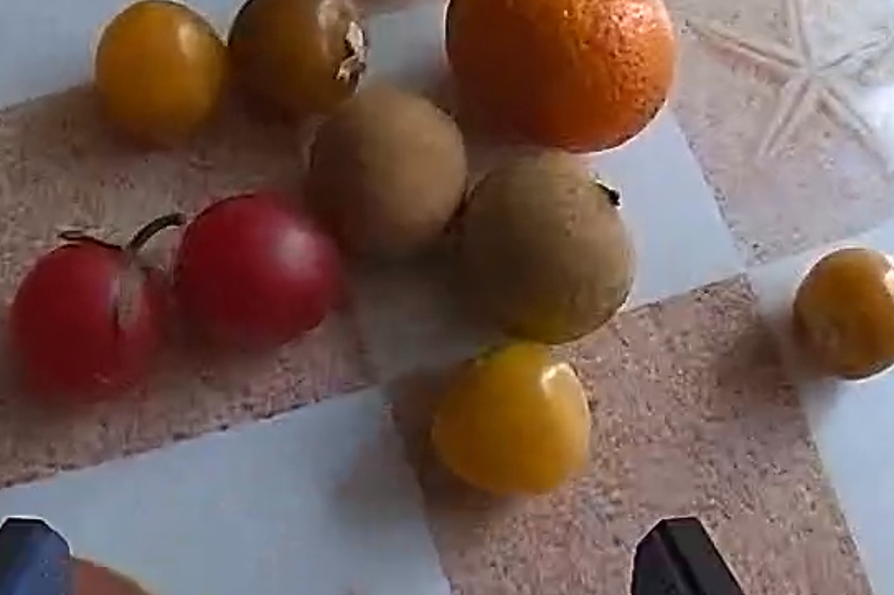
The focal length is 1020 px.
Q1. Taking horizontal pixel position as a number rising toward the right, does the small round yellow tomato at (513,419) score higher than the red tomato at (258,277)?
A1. Yes.

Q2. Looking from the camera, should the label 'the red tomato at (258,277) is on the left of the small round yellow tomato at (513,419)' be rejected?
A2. No.

